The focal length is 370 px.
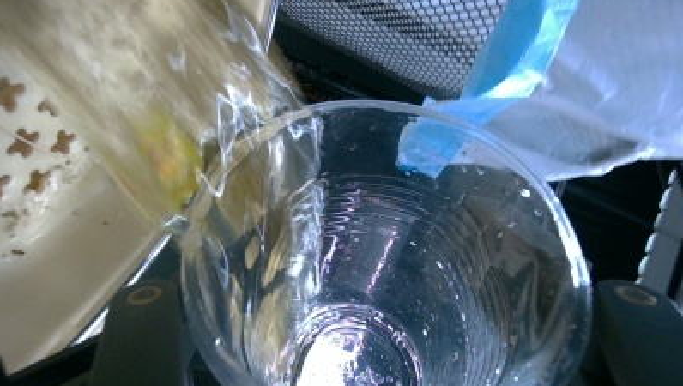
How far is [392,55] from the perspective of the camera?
18.0 centimetres

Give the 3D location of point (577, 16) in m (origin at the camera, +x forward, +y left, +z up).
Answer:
(0.105, -0.065, 0.049)

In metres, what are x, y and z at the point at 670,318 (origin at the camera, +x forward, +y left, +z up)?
(0.063, -0.055, -0.021)

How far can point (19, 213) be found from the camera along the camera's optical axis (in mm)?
91

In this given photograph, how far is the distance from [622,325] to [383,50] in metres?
0.150

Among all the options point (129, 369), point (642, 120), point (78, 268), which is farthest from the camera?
point (642, 120)

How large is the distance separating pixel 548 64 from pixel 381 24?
0.077 meters

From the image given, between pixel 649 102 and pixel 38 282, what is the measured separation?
18.0 centimetres

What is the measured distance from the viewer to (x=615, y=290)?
0.069 meters

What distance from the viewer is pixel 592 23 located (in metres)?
0.106

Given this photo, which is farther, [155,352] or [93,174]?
[93,174]

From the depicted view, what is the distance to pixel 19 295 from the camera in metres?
0.088

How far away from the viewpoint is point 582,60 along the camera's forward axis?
0.113m

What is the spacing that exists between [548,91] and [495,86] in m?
0.018

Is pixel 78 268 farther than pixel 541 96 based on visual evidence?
No

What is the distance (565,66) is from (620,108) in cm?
2.5

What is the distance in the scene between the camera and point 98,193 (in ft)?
0.355

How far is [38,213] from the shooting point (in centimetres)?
9.7

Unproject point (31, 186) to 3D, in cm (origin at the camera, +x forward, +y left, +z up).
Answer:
(9.2, 7.9, 0.2)

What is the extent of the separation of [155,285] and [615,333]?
0.080 metres

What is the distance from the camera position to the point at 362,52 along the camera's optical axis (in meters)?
0.194

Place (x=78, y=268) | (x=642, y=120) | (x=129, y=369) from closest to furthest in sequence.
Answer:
(x=129, y=369) → (x=78, y=268) → (x=642, y=120)
